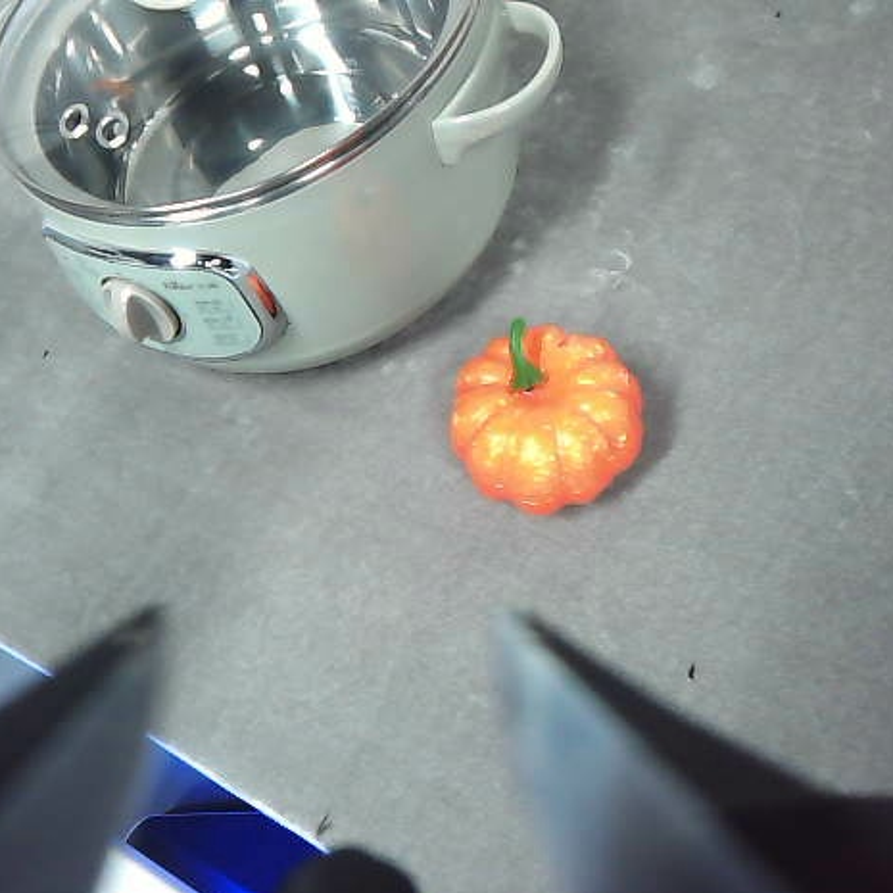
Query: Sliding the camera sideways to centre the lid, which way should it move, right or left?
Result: left
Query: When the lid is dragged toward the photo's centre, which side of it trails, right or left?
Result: left
